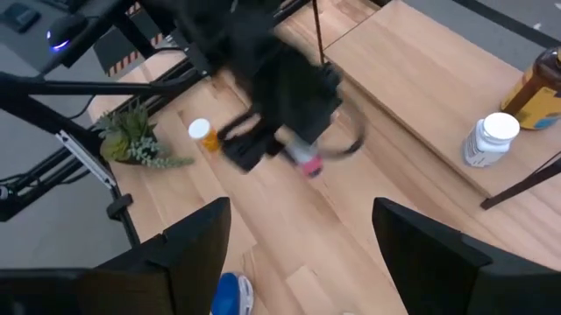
Relative to the jaws, the side-to-side position of the white bottle is 264mm right.
